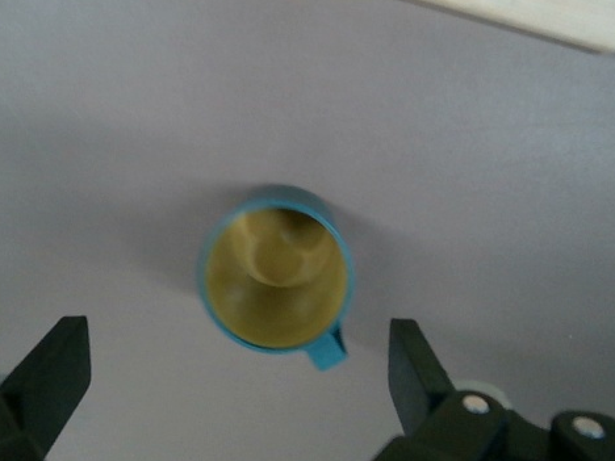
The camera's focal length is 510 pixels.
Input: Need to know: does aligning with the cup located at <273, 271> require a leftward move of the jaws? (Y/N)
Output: N
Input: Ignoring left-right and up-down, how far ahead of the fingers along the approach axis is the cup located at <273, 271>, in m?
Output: 0.194
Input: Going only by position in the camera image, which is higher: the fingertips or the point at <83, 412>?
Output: the fingertips
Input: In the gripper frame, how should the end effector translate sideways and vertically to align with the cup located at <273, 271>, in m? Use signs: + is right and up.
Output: [0.012, -0.037]
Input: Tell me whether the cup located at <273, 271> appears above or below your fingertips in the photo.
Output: above
